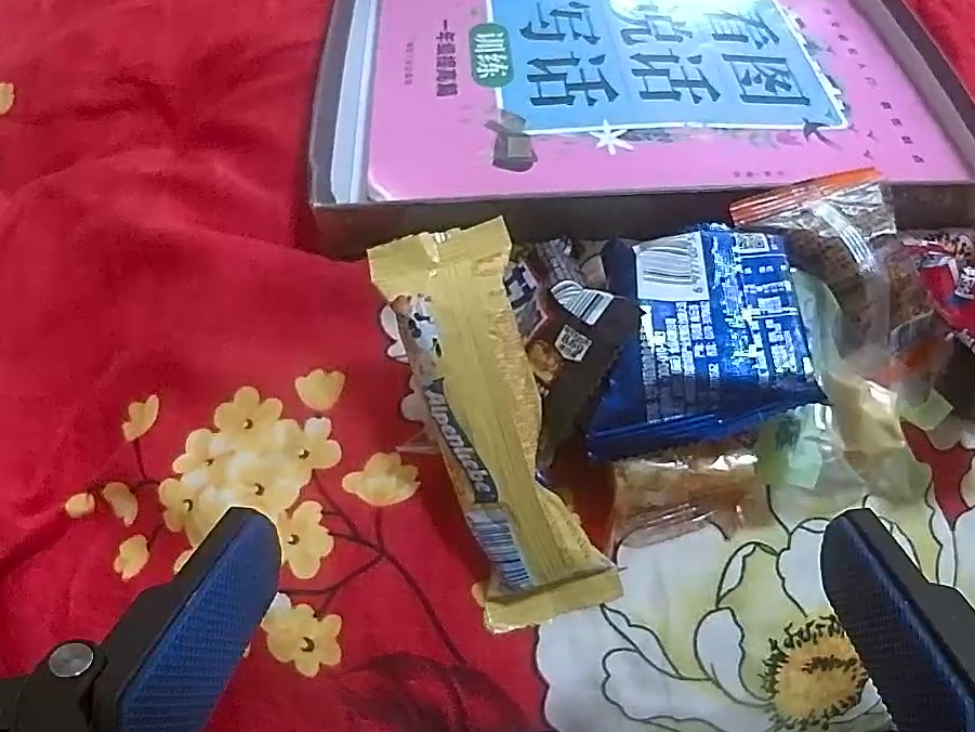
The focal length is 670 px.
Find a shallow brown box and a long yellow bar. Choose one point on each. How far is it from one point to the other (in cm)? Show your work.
Shallow brown box: pixel (339, 61), depth ≈ 27.1 cm
Long yellow bar: pixel (496, 418), depth ≈ 17.2 cm
Gap in the image plane ≈ 16.3 cm
Depth gap = 27.1 - 17.2 = 9.9 cm
Straight-line distance = √(gap in the image plane² + depth gap²) = √(16.3² + 9.9²) = 19.1 cm
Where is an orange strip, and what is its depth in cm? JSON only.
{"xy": [842, 234], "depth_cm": 21.5}
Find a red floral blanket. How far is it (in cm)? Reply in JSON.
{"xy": [84, 191], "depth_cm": 24.2}
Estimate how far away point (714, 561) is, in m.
0.194
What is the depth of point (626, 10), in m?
0.327
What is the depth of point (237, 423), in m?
0.199
